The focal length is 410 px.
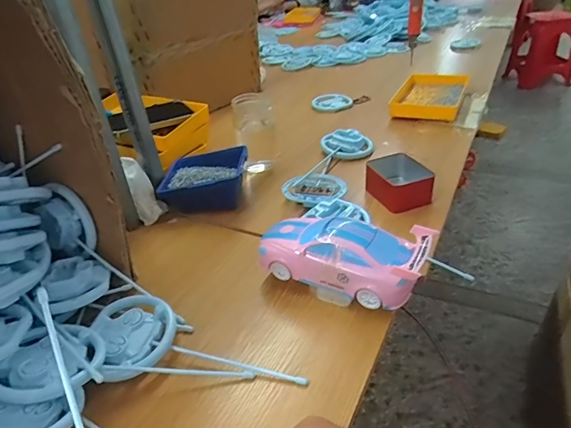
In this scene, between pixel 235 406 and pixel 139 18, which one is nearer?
pixel 235 406

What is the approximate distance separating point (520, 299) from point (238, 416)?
1.223 metres

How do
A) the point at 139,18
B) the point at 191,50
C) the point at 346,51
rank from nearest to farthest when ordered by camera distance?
1. the point at 139,18
2. the point at 191,50
3. the point at 346,51

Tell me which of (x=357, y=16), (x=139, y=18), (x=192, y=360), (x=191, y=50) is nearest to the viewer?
(x=192, y=360)

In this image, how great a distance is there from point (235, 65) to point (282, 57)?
37.3 cm

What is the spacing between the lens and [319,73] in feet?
4.117

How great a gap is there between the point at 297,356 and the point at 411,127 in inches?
24.59

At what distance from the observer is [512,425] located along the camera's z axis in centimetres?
104.8

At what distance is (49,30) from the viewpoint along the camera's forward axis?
15.10 inches

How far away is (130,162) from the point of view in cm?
67.0

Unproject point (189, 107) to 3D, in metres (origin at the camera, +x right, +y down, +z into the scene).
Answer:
(-0.192, -0.213, 0.824)

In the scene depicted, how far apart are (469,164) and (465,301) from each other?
2.363 ft

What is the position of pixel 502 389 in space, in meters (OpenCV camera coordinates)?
(0.598, 0.483, 1.133)

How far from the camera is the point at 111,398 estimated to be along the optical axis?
0.415 m

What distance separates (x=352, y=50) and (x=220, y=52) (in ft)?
1.733

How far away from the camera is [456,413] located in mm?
1067

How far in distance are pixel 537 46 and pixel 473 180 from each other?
658 millimetres

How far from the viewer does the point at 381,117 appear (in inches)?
37.15

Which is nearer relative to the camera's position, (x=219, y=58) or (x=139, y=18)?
(x=139, y=18)

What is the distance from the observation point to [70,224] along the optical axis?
508mm

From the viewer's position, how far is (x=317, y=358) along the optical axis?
17.44 inches

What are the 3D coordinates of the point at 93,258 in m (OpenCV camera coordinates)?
(-0.243, 0.057, 0.519)

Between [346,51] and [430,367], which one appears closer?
[430,367]
